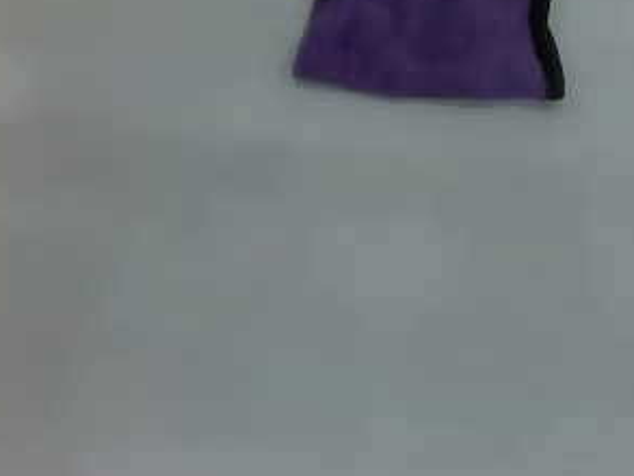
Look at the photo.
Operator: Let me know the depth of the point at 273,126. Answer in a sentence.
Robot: From the lens, the point at 273,126 is about 56.1 cm away.
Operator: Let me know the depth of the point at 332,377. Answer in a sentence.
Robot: From the lens, the point at 332,377 is about 50.4 cm away.
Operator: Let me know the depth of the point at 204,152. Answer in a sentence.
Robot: From the lens, the point at 204,152 is about 55.4 cm away.
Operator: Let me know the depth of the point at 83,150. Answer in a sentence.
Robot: From the lens, the point at 83,150 is about 55.5 cm away.
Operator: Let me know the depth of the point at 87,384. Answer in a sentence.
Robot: From the lens, the point at 87,384 is about 50.4 cm away.
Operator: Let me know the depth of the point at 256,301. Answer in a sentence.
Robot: From the lens, the point at 256,301 is about 52.0 cm away.
